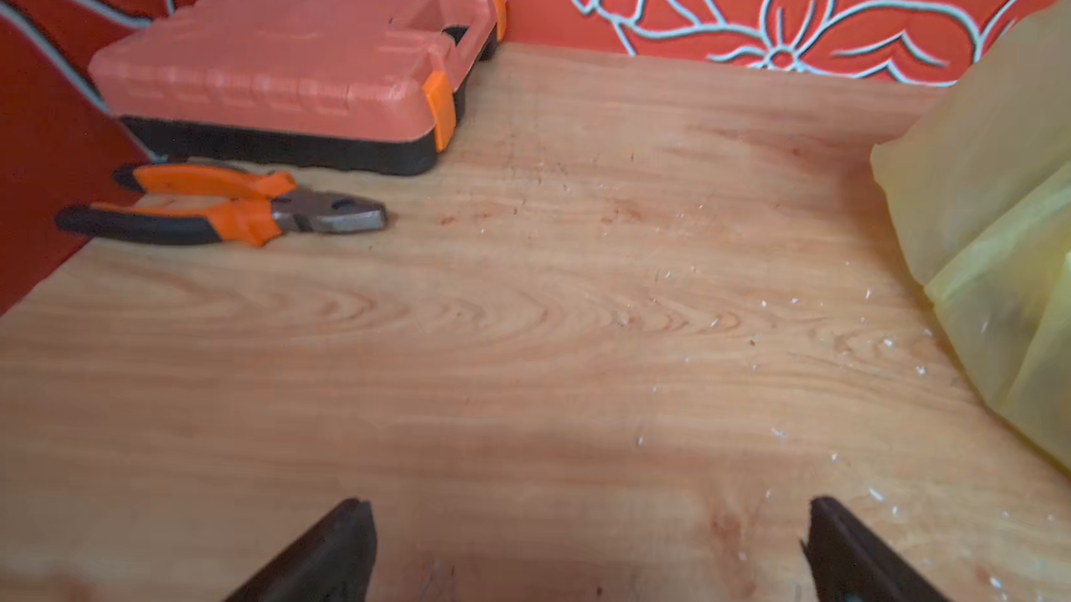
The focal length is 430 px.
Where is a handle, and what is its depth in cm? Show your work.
Location: (169, 177)
Edges: (113, 174), (296, 186)
Size in the image = sqrt((296 - 113)^2 + (186 - 174)^2) = 183 px
Real size ≈ 10.9 cm
Depth = focal length * real size / size in the image = 430 * 10.9 / 183 = 25.6 cm
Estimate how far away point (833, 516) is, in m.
0.085
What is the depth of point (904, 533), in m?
0.163
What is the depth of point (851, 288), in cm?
24.8
